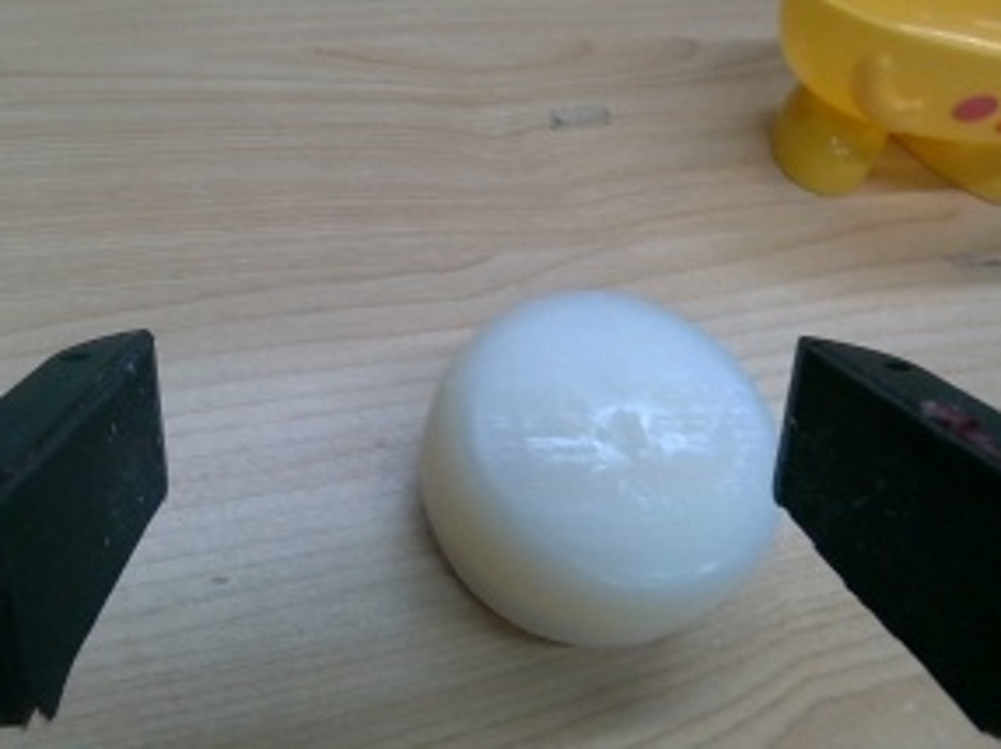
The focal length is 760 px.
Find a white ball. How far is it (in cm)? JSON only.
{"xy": [600, 460], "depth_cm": 13.2}
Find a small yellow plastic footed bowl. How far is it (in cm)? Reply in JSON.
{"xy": [974, 71], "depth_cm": 19.1}
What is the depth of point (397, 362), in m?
0.18
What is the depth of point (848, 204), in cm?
23.6
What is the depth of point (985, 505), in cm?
6.7
